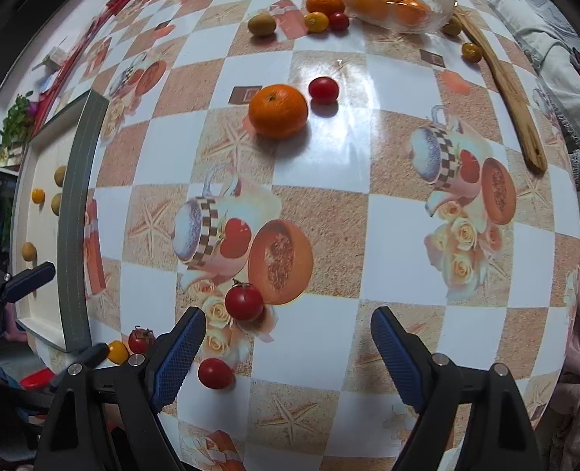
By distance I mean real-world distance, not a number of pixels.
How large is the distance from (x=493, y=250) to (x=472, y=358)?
0.266ft

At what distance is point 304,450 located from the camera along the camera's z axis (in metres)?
0.131

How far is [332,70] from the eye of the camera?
0.523ft

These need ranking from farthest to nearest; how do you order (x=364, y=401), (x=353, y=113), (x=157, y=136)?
(x=157, y=136) > (x=353, y=113) > (x=364, y=401)

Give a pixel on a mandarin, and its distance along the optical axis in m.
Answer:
[278, 110], 0.130 m

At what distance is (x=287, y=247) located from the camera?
151mm

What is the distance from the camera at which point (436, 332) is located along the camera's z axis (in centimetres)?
13.0

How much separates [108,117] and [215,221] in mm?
210

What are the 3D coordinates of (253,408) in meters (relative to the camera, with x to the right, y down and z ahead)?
(-0.027, 0.127, 0.142)

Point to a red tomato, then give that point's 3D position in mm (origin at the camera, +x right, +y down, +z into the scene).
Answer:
(244, 301), at (-26, 38, 132)

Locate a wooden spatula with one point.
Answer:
(504, 81)

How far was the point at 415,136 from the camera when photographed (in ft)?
0.475

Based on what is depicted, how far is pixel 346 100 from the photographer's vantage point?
6.10 inches

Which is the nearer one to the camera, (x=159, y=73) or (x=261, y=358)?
(x=261, y=358)

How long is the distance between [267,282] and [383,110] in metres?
0.148

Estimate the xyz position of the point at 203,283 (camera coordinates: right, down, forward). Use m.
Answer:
(-0.060, 0.033, 0.156)

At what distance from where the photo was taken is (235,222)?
157 mm

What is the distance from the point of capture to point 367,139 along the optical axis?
15.0cm

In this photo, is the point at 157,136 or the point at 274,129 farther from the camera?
the point at 157,136

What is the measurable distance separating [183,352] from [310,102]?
175 millimetres
